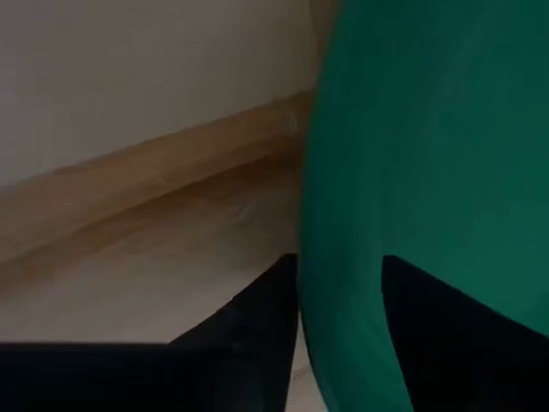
In the comparison between the spot at (26, 119) and the spot at (134, 288), the closer to the camera is the spot at (26, 119).
In this image, the depth of the spot at (102, 107) is roughly 83 millimeters.
Seen from the camera, the spot at (114, 211) lies at a depth of 93 millimeters.
From the look of it, the spot at (287, 76) is 93 millimeters from the camera.
